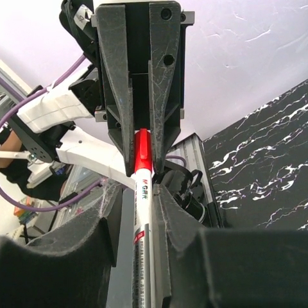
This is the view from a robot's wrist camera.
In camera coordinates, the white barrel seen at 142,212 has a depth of 147 mm.
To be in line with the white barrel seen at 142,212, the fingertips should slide 4 mm to the right.
